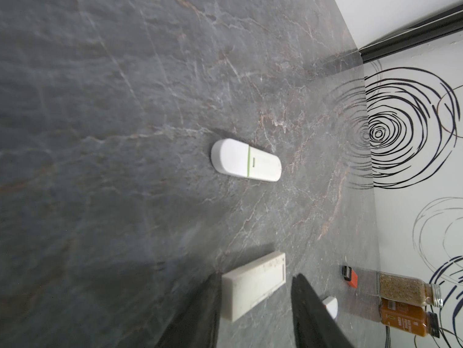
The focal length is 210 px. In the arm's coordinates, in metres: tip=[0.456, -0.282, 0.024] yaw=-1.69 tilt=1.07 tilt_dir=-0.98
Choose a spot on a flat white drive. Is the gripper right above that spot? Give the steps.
Flat white drive: at (254, 284)
Where the gripper would land: (239, 278)
Offset right in the picture ≈ 0.012 m
Offset up in the picture ≈ -0.007 m
Picture right, in the arm's axes = (cos(yaw), sin(yaw)) = (cos(-1.69), sin(-1.69)) = (-0.119, -0.993)
Picture up, in the arm's axes = (-sin(yaw), cos(yaw)) = (0.993, -0.119)
Move = offset right * picture right + offset up * picture up = 0.012 * (-0.119, -0.993) + (-0.007) * (0.993, -0.119) = (-0.008, -0.011) m
New position = tip + move = (0.456, -0.282) + (-0.008, -0.011) = (0.448, -0.293) m
Length of the move = sqrt((-0.008)^2 + (-0.011)^2) = 0.014 m
Lined up (within 0.02 m)? 0.014 < 0.02, so yes
